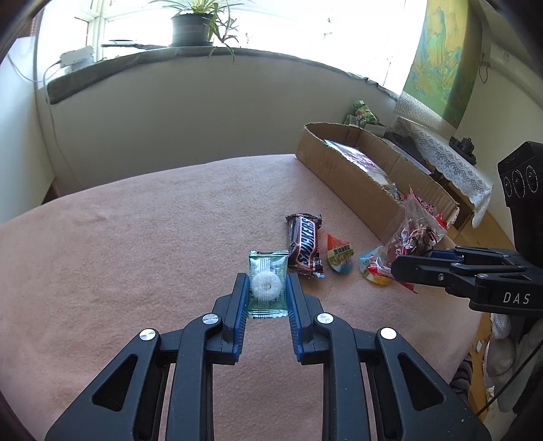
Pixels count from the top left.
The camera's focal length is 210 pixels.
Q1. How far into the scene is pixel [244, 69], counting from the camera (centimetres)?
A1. Approximately 51.2 cm.

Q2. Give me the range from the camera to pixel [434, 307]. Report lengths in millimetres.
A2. Approximately 175 mm.

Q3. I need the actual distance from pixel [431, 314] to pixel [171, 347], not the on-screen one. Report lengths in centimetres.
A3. Approximately 25.3 cm.

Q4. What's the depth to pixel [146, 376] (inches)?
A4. Approximately 1.8 in.

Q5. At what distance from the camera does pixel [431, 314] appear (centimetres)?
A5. Approximately 16.8 cm.

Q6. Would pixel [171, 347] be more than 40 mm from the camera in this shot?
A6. Yes.

